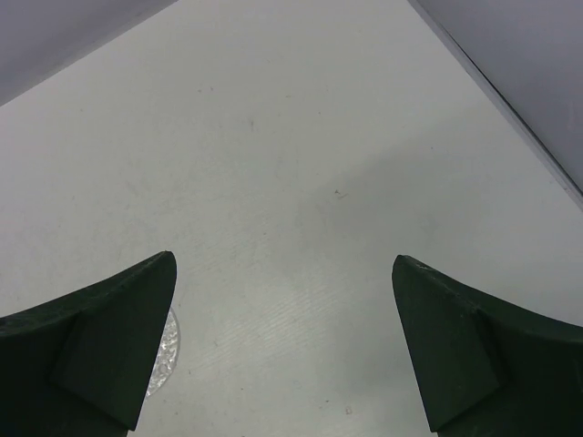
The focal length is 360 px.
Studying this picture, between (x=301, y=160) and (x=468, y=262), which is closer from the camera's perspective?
(x=468, y=262)

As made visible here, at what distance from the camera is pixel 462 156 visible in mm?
353

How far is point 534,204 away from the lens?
0.325m

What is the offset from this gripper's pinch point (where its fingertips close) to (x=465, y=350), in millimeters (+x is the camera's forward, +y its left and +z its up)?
(-60, -47, -14)

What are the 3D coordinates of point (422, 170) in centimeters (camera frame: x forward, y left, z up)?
(35.9, -13.3, 4.7)

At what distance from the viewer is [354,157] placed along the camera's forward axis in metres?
0.380

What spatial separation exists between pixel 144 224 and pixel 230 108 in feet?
0.566

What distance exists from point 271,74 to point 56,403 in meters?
0.422

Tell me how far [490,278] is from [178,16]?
1.684 feet

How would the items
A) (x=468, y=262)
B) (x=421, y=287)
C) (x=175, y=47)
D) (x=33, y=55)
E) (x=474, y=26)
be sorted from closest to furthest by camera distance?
(x=421, y=287)
(x=468, y=262)
(x=474, y=26)
(x=175, y=47)
(x=33, y=55)

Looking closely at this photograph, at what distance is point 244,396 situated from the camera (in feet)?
1.110

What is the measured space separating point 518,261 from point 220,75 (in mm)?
391

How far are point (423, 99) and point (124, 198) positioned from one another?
364 millimetres

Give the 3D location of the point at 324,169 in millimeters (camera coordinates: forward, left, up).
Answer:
(384, -38, 51)

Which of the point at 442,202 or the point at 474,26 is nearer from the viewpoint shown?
the point at 442,202

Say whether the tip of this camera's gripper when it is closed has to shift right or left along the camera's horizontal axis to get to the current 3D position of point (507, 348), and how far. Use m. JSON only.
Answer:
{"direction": "right", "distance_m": 0.047}

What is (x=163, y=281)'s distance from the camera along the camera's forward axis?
0.135 metres

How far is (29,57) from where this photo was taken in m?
0.532

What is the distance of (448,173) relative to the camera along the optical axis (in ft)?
1.154

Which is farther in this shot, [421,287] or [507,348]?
[421,287]

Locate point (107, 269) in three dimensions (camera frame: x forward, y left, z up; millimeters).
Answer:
(414, 211, -60)

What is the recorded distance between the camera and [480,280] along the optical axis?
31.8 centimetres

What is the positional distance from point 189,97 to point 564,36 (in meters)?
0.390

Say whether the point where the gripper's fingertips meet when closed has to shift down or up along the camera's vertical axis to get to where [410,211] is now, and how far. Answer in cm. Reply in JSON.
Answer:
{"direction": "up", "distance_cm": 2.4}

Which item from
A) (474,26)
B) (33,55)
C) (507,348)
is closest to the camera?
(507,348)

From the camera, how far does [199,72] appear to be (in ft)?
1.525

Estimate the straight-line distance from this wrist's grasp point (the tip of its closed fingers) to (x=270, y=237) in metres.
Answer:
0.229
